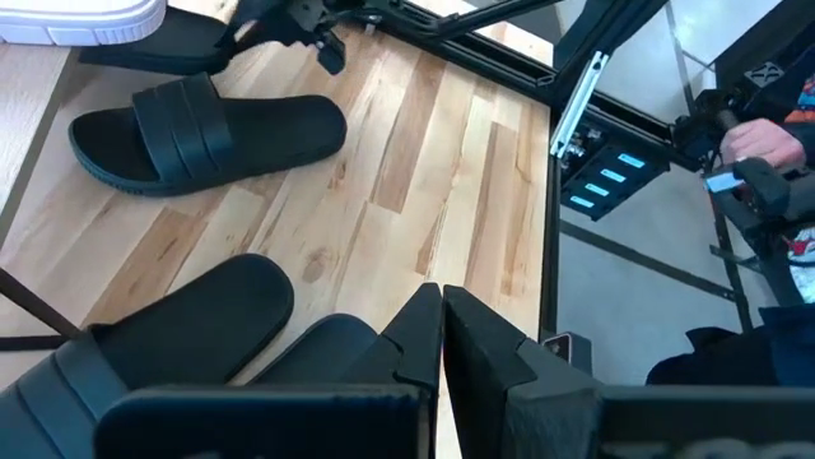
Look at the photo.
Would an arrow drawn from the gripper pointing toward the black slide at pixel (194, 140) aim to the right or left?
left
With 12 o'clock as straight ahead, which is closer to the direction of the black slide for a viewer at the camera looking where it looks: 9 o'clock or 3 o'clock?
9 o'clock
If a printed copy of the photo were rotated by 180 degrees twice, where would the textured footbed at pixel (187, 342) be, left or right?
left
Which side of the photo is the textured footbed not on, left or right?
right
